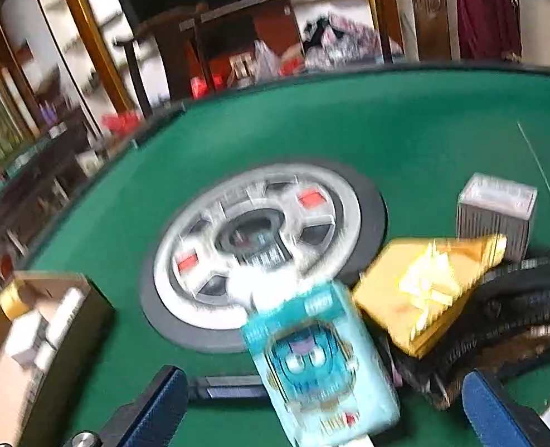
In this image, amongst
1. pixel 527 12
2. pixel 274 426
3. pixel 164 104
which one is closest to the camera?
pixel 274 426

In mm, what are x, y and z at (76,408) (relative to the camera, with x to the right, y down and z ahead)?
(-170, 141, 217)

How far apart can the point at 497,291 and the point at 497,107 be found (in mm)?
328

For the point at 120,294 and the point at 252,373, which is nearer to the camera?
the point at 252,373

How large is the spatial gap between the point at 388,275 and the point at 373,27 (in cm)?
219.3

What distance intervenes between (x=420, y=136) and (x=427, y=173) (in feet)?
0.24

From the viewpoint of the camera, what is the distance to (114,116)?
2693 mm

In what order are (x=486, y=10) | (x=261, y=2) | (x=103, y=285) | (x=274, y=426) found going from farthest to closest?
(x=261, y=2) → (x=486, y=10) → (x=103, y=285) → (x=274, y=426)

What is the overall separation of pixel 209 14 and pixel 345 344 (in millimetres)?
2453

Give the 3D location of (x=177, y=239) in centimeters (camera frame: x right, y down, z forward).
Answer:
(-9.7, 1.4, 33.3)

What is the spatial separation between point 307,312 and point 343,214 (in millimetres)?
136

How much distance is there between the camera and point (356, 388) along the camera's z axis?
14.0cm

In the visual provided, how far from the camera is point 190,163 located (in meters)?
0.47

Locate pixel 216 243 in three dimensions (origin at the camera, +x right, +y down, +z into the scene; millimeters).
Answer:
(-52, 17, 304)

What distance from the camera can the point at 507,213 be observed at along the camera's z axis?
0.16 meters

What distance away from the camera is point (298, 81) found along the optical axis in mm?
609

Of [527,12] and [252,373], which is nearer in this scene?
[252,373]

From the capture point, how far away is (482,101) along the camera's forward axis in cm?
37.2

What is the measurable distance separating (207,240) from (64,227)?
339mm

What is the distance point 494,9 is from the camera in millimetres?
767

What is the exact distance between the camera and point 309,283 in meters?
0.23

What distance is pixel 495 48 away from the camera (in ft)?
2.78
